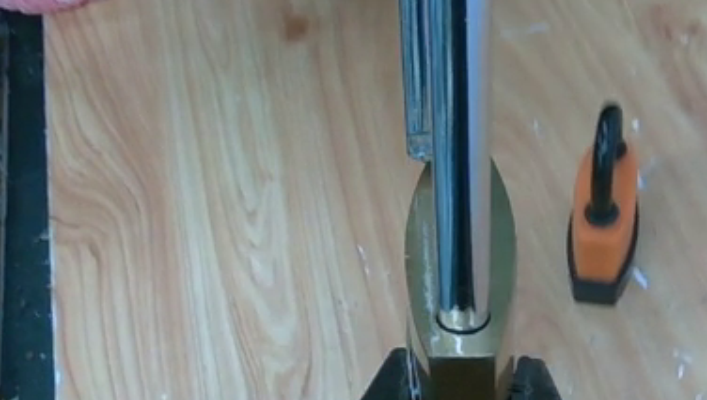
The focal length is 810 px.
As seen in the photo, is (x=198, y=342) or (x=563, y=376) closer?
(x=563, y=376)

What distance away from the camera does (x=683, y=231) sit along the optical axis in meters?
0.282

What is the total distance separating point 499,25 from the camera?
0.361m

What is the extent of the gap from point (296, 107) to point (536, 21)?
4.40 inches

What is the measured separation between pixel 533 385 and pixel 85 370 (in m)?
0.230

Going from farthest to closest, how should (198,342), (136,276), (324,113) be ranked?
1. (324,113)
2. (136,276)
3. (198,342)

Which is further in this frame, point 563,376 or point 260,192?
point 260,192

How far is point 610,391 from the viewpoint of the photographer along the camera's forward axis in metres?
0.255

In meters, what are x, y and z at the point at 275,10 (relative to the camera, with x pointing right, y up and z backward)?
(-0.033, 0.087, -0.398)

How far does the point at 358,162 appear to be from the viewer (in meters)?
0.336

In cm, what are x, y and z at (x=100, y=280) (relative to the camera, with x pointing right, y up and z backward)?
(-9.4, -3.2, -33.2)

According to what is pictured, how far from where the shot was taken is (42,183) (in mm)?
374

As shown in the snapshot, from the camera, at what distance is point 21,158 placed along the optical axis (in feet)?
1.266

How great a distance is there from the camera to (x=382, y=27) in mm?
376

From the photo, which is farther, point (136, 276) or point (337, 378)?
point (136, 276)

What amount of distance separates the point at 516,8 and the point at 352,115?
9.0 centimetres

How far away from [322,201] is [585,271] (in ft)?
0.372

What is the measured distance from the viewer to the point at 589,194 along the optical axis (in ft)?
0.784

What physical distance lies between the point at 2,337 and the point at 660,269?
0.250 m

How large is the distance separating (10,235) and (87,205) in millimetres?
35

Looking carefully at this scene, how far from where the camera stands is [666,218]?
0.286 metres

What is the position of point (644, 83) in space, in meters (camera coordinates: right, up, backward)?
(0.121, 0.049, -0.325)

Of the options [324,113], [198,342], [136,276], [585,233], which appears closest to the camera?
[585,233]
